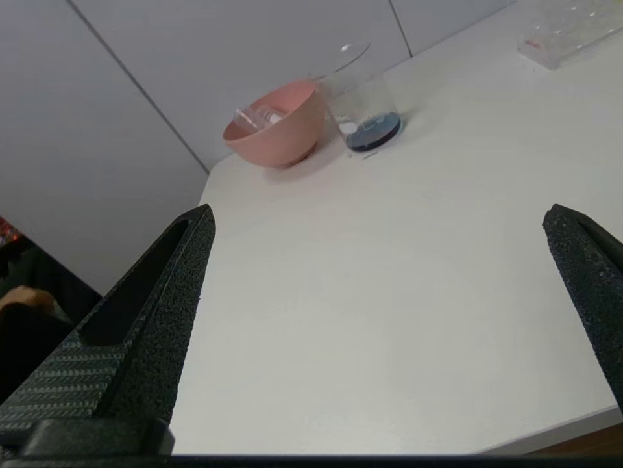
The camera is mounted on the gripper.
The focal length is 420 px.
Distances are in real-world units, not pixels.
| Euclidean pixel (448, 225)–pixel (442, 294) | 3 inches. |
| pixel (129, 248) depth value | 36 inches. |
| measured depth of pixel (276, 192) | 21 inches. |
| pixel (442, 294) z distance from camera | 12 inches. |
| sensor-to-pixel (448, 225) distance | 13 inches. |
